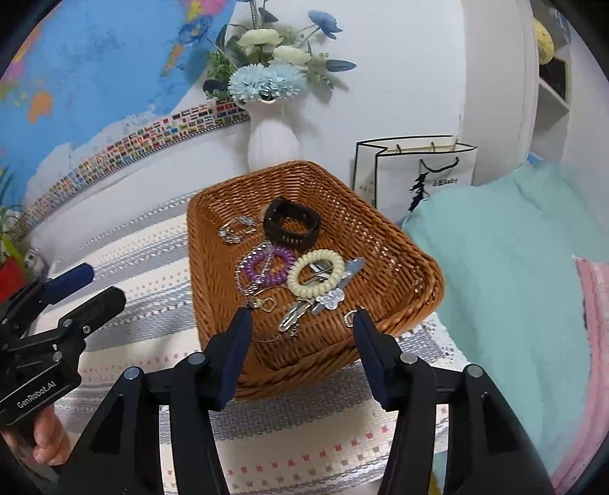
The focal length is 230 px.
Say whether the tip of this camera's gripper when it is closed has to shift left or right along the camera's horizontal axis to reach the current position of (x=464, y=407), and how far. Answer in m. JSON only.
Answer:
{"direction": "right", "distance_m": 0.050}

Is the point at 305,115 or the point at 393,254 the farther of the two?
the point at 305,115

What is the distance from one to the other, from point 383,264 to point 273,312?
0.376 feet

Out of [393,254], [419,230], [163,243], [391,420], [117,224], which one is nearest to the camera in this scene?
[391,420]

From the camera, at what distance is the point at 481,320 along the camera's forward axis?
0.19 m

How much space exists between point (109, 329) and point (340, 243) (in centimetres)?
33.8

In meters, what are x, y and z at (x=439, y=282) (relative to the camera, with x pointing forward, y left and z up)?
(0.161, -0.106, -0.023)

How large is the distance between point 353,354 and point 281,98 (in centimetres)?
31.4

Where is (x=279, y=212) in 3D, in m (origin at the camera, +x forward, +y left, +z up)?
(0.273, 0.028, 0.048)

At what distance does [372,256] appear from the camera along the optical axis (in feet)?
0.76

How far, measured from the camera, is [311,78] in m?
0.30

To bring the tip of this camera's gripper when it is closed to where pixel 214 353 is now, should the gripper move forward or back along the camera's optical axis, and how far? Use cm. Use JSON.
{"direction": "back", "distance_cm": 4.9}

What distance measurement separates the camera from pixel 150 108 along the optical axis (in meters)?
0.30

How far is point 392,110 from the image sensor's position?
439 mm

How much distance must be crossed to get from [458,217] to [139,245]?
51.1 centimetres

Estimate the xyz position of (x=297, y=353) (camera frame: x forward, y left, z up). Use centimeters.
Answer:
(18.6, 0.5, -8.4)

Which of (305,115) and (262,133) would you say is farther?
(305,115)

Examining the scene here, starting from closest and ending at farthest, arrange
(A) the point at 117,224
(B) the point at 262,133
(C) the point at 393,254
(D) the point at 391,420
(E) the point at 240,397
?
(E) the point at 240,397 → (D) the point at 391,420 → (C) the point at 393,254 → (B) the point at 262,133 → (A) the point at 117,224

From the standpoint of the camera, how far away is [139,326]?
0.23m

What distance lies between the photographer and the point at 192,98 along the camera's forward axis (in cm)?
31.9

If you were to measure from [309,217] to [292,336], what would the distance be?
0.15m

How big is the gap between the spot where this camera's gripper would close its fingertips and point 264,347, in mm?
85

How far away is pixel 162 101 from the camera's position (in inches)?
11.79

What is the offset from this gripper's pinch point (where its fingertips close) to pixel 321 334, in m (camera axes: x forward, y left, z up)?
(0.067, -0.014, -0.034)

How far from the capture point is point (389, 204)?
0.48 metres

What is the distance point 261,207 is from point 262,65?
0.704 ft

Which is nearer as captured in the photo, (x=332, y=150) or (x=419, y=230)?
(x=419, y=230)
